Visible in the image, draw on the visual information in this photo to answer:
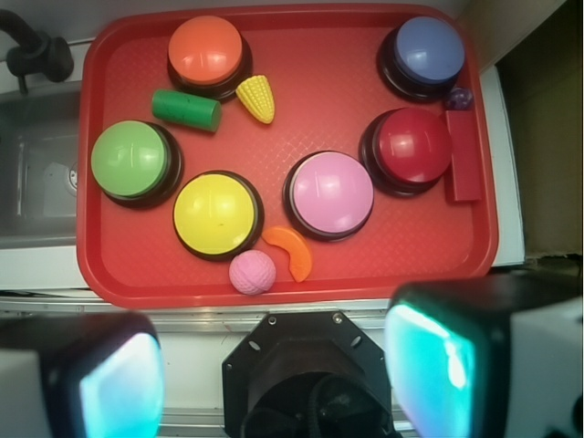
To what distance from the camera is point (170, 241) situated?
295 mm

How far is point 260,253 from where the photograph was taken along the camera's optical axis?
26.7 centimetres

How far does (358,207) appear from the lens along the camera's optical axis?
0.266 m

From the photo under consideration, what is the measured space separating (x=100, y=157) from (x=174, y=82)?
0.104m

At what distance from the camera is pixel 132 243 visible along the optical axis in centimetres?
29.5

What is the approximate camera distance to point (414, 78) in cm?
28.2

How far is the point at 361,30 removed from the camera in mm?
311

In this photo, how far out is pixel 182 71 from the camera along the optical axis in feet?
0.906

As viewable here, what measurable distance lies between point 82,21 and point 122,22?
0.150 ft

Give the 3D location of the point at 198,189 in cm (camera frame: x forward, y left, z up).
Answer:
(26.3, 6.9, 3.0)

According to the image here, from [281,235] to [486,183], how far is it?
20.9cm

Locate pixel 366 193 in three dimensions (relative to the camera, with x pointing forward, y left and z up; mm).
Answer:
(267, -79, 26)

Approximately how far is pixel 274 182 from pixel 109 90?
202 mm

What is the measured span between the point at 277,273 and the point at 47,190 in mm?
262

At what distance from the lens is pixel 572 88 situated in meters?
0.240

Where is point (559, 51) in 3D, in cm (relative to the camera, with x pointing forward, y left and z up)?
(24.5, -26.8, 16.3)

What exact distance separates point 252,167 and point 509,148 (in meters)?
0.283

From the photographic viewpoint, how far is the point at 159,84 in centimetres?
30.7
